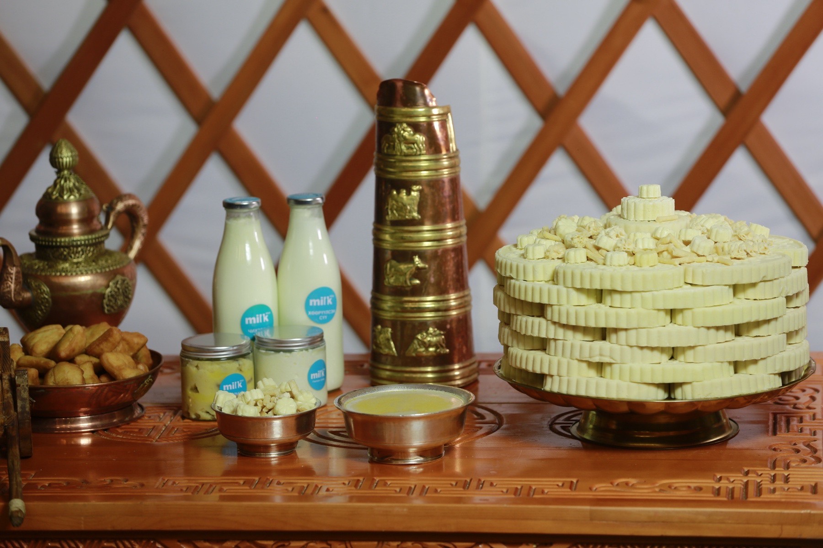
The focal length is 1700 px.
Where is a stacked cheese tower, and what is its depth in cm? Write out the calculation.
Position in the image: (652, 303)
Opposite edges: (496, 303), (805, 308)
Size in pixels = sqrt((805 - 496)^2 + (308 - 303)^2) = 309 px
Real size ≈ 36.9 cm
Distance from the camera = focal length * real size / size in pixels = 1700 * 36.9 / 309 = 203.0 cm
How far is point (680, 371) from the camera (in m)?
2.000
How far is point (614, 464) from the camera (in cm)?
203.9
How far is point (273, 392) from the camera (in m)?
2.119
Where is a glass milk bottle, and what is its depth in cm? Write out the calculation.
Position in the image: (312, 280)
Opposite edges: (297, 195), (330, 388)
Size in pixels = sqrt((330 - 297)^2 + (388 - 195)^2) = 196 px
Real size ≈ 27.4 cm
Distance from the camera = focal length * real size / size in pixels = 1700 * 27.4 / 196 = 237.7 cm
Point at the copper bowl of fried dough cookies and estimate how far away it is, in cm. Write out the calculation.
Position in the image: (85, 369)
Opposite edges: (16, 367), (159, 369)
Size in pixels = sqrt((159 - 16)^2 + (369 - 367)^2) = 143 px
Real size ≈ 18.7 cm
Distance from the camera = focal length * real size / size in pixels = 1700 * 18.7 / 143 = 222.3 cm
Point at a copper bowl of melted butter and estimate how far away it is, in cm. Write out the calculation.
Position in the image: (405, 421)
Opposite edges: (345, 422), (464, 417)
Size in pixels = sqrt((464 - 345)^2 + (422 - 417)^2) = 119 px
Real size ≈ 14.3 cm
Distance from the camera = focal length * real size / size in pixels = 1700 * 14.3 / 119 = 204.3 cm
